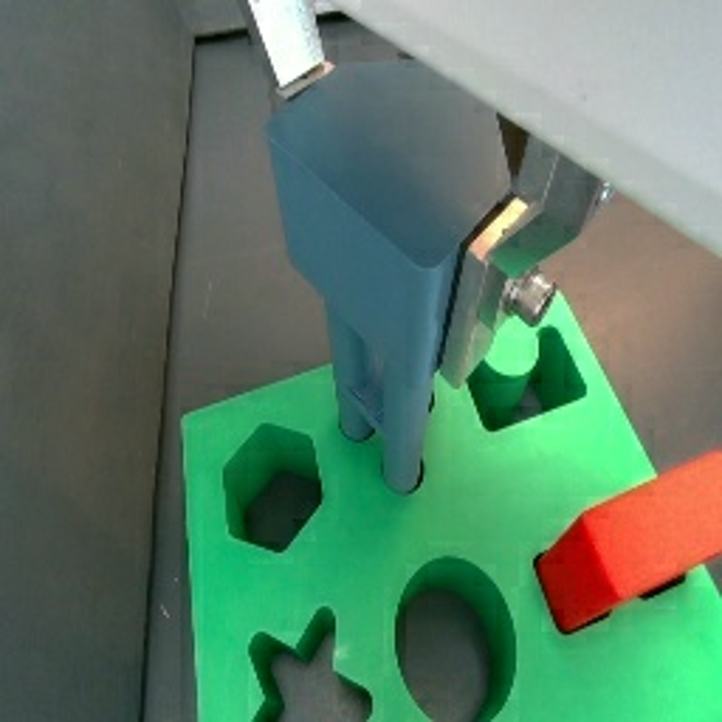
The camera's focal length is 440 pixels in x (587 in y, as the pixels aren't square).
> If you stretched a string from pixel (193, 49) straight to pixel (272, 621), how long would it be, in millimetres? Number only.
464
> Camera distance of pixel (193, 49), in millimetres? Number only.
478
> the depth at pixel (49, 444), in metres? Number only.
0.238
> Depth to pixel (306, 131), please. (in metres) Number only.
0.131
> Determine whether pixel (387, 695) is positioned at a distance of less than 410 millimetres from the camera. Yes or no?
Yes
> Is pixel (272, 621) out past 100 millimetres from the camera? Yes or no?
Yes
